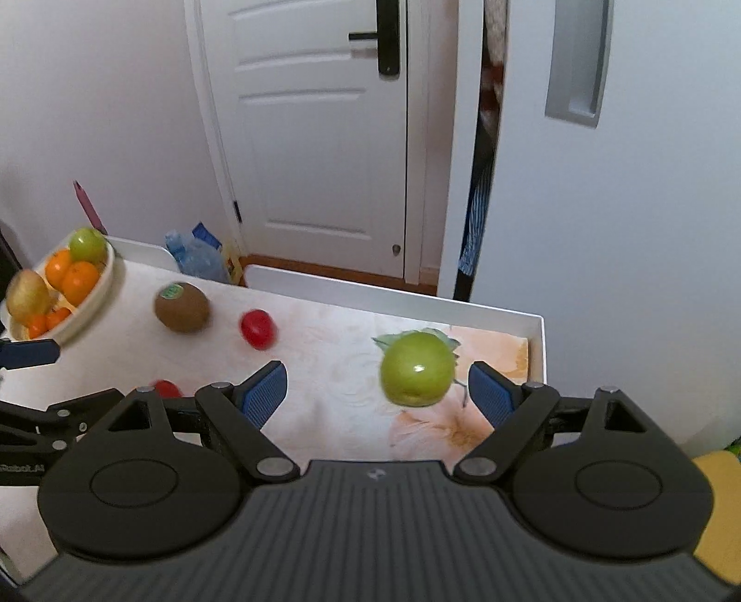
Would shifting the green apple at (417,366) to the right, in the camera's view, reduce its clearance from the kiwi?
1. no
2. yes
1.
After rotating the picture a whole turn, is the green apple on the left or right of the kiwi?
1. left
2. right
2.
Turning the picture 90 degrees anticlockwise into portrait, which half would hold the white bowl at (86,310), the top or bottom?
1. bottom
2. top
1.
